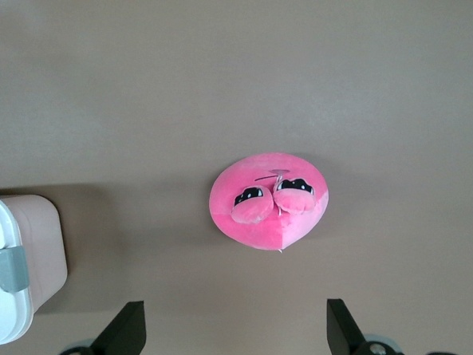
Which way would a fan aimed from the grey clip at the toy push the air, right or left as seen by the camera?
right

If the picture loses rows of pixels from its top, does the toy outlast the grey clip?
no

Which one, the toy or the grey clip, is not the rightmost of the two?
the grey clip

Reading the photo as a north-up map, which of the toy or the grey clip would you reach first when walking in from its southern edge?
the grey clip

